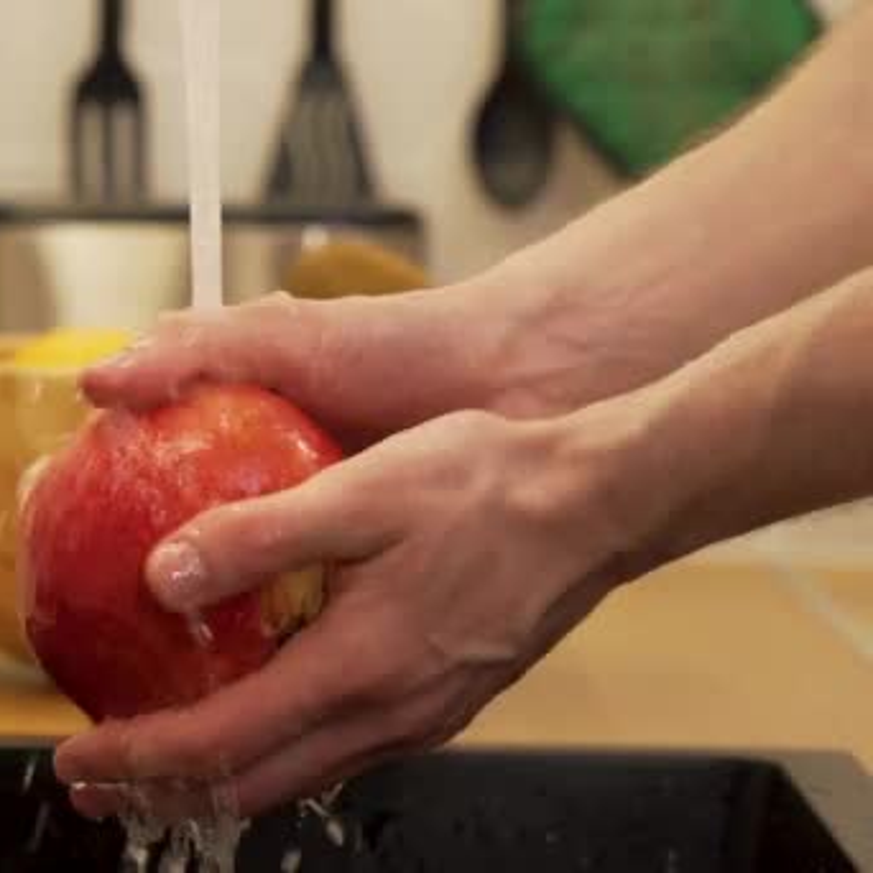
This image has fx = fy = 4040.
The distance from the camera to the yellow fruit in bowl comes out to 1.7 m.
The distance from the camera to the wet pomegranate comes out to 1.3 m.
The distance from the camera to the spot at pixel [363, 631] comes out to 1.3 m.
